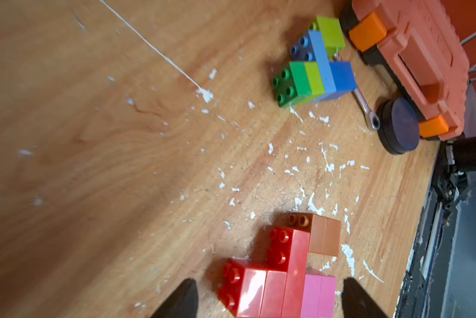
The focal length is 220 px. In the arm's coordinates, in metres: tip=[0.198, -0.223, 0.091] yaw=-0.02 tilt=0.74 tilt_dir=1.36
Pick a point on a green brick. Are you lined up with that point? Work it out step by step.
Green brick: at (326, 24)
Going straight down, the gripper lands at: (254, 268)
Offset right in the image ~ 0.069 m
Offset up in the image ~ 0.206 m
Image right, in the arm's axes = (cos(yaw), sin(yaw)) = (cos(-0.02), sin(-0.02)) = (1.000, -0.020)
Image up, in the arm's axes = (-sin(yaw), cos(yaw)) = (0.020, 1.000)
Move = offset right * image right + offset up * image up = 0.069 * (1.000, -0.020) + 0.206 * (0.020, 1.000) = (0.073, 0.205) m
Goal = tip + move = (0.198, -0.223) + (0.073, 0.205) = (0.271, -0.018) m
Distance to move = sqrt(0.073**2 + 0.205**2) = 0.218 m
Lined up (within 0.02 m)? 0.218 >= 0.02, so no
